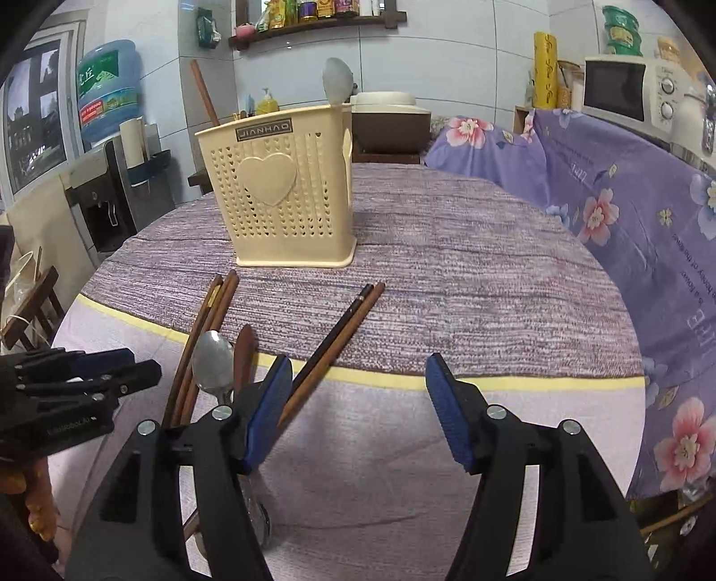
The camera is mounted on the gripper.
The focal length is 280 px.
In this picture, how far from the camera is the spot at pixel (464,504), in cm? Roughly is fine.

It's about 10 cm away.

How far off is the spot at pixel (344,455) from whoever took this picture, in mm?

Close to 132 mm.

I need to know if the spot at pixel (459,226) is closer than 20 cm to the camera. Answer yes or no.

no

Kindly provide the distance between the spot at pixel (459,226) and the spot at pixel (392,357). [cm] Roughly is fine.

It's about 22 cm.

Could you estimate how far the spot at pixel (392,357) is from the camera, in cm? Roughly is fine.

The depth is 18 cm.

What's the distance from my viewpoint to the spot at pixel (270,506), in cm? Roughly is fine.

It's roughly 11 cm from the lens.

